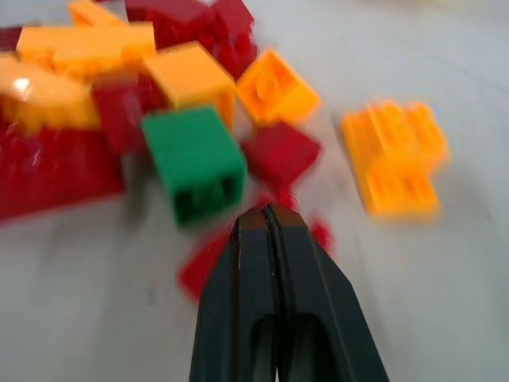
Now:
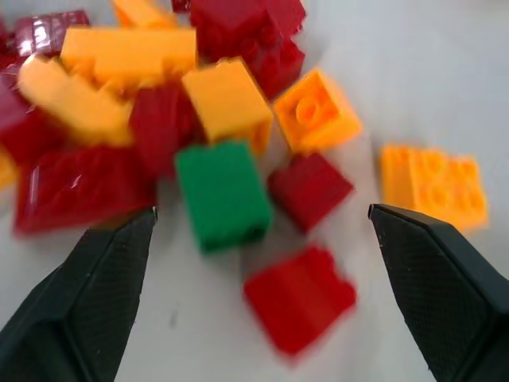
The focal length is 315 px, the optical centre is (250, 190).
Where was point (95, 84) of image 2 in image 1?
[55, 71]
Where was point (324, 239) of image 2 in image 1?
[302, 200]
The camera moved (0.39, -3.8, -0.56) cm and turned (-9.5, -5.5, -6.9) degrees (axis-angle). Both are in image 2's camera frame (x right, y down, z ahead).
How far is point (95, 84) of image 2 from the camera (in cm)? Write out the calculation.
In image 1: (55, 71)
Lens distortion: small
With the camera's turn undone = (55, 71) rotated by (9.5, 5.5, 6.9) degrees = (99, -7)
Shift in y = -7 − 84 = -91 px
Pixels from centre = -7 − 190 = -197 px
Depth = (focal length × move down − pixels from centre × move ahead) ÷ shift = (315 × (-3.8) − (-197) × (-0.56)) ÷ (-91) = (-1197 − 110.32) ÷ (-91) = -1307.32 ÷ (-91) = 14.4 cm
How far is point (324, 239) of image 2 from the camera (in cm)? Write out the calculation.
In image 1: (302, 200)
Lens distortion: small
With the camera's turn undone = (302, 200) rotated by (9.5, 5.5, 6.9) degrees = (336, 156)
Shift in y = 156 − 239 = -83 px
Pixels from centre = 156 − 190 = -34 px
Depth = (focal length × move down − pixels from centre × move ahead) ÷ shift = (315 × (-3.8) − (-34) × (-0.56)) ÷ (-83) = (-1197 − 19.04) ÷ (-83) = -1216.04 ÷ (-83) = 14.7 cm
